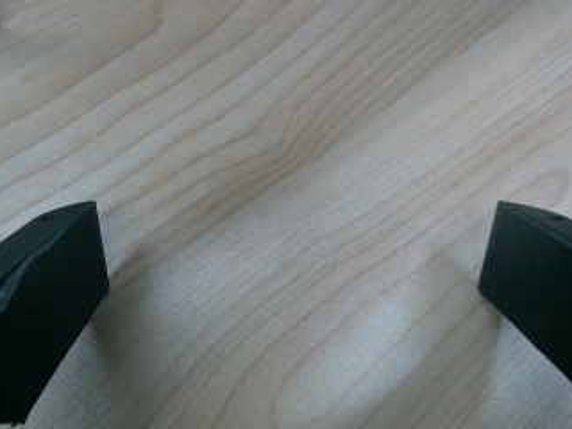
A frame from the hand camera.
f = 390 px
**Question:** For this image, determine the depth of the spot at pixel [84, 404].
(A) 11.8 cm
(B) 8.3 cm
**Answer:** (B)

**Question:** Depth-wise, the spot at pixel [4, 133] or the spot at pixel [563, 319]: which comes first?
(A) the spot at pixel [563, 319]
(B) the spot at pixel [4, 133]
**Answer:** (A)

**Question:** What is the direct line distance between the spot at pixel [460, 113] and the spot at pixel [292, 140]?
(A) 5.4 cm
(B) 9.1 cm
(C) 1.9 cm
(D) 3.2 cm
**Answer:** (A)

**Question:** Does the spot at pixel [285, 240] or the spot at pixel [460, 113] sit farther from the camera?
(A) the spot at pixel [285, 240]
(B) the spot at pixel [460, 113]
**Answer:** (B)

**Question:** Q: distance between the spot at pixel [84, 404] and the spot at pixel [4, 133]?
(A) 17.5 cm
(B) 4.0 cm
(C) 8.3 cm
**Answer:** (C)

